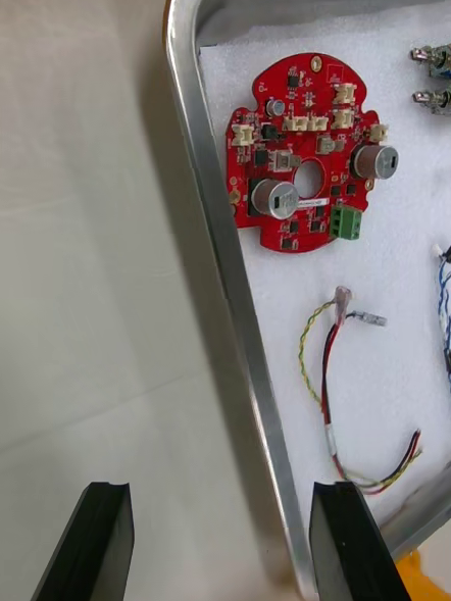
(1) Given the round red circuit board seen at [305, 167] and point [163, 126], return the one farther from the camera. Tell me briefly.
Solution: The more distant is the round red circuit board seen at [305, 167].
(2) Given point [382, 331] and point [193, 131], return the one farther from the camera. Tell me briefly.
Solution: The more distant is point [382, 331].
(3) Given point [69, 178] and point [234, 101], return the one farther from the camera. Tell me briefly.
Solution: The more distant is point [234, 101].
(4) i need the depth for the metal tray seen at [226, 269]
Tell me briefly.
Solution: Roughly 0.171 m.
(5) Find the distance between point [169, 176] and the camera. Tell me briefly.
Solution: 0.178 m, roughly.
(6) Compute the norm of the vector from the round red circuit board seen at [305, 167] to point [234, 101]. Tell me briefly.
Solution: I'd say 0.049 m.
